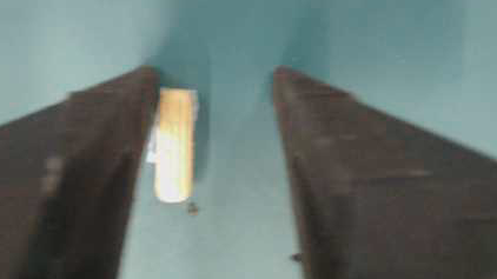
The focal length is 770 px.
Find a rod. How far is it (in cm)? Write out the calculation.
Location: (174, 144)
Edge pixels: (170, 202), (176, 90)
Apparent span = sqrt((176 - 170)^2 + (202 - 90)^2) = 112 px
Physical span: about 2.3 cm
Depth = focal length * physical span / apparent span = 770 * 2.3 / 112 = 15.8 cm
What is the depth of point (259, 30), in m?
0.155
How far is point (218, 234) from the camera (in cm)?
16.2
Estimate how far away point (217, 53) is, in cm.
15.6
